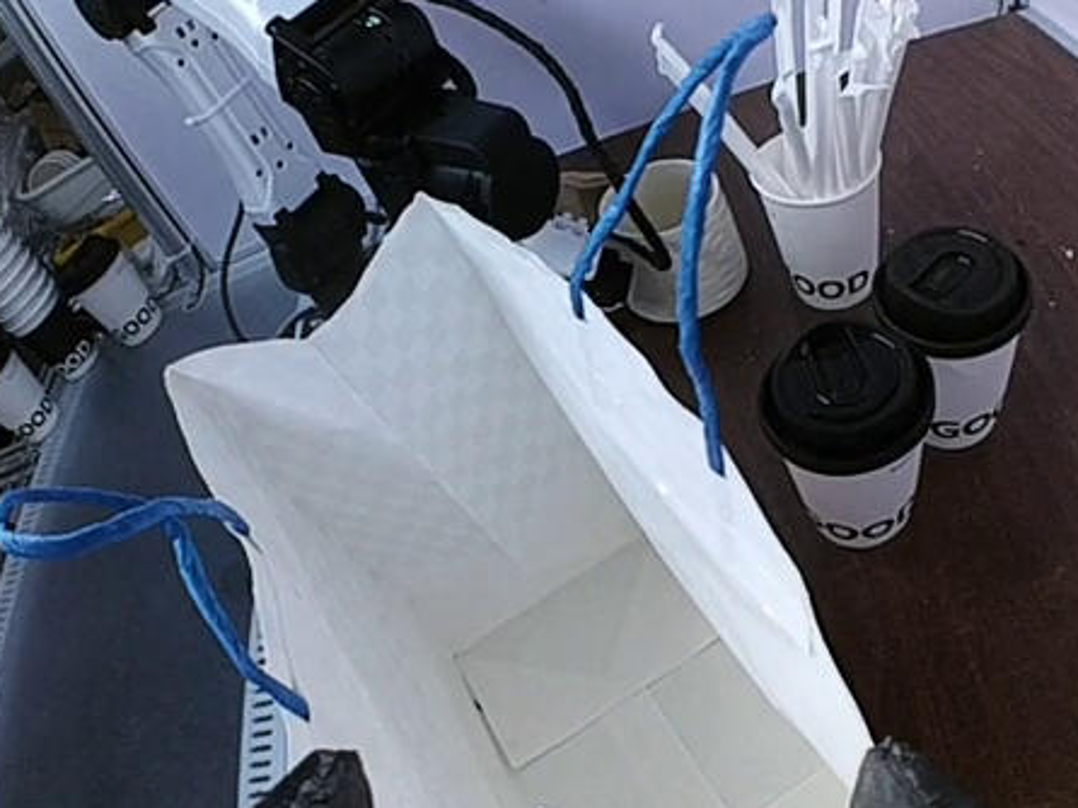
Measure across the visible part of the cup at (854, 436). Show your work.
Physical size ≈ 7.9 cm
Edges: (763, 417), (921, 451)
Size in the image = √((921 − 763)² + (451 − 417)²) = 162 px
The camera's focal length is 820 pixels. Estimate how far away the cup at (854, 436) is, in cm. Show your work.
Depth = focal length × physical size ÷ size in the image = 820 × 7.9 ÷ 162 = 40.0 cm
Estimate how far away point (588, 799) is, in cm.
39.9
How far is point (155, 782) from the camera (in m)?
0.472
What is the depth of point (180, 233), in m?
0.882
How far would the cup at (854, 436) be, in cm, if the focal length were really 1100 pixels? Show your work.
Depth = focal length × physical size ÷ size in the image = 1100 × 7.9 ÷ 162 = 53.6 cm
